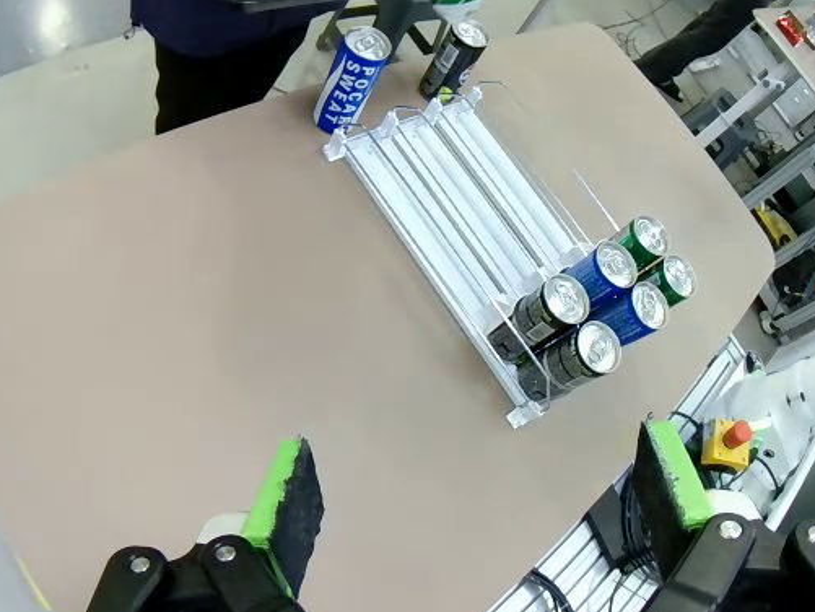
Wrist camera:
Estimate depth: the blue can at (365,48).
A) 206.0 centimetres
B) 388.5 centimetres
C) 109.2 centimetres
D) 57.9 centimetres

D)

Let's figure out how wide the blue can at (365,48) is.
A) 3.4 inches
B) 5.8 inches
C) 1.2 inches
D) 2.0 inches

D)

